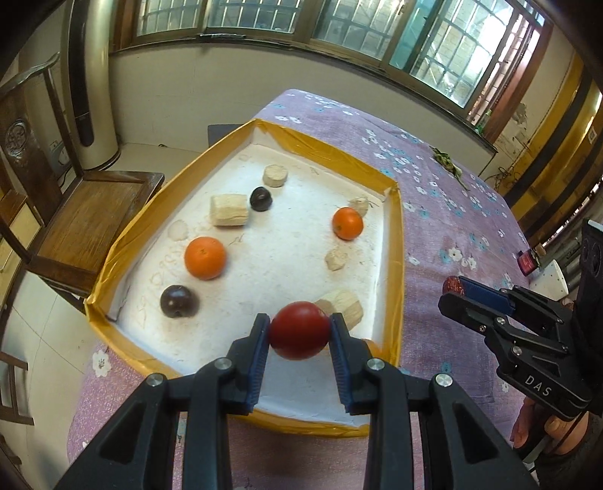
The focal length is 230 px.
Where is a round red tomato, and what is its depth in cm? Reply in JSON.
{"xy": [300, 329], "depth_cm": 10.4}
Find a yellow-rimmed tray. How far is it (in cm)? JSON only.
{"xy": [277, 266], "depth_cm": 21.3}
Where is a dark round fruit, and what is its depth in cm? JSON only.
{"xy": [179, 302], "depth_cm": 14.9}
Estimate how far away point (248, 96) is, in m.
1.081
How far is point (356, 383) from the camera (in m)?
0.071
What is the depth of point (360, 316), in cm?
18.0
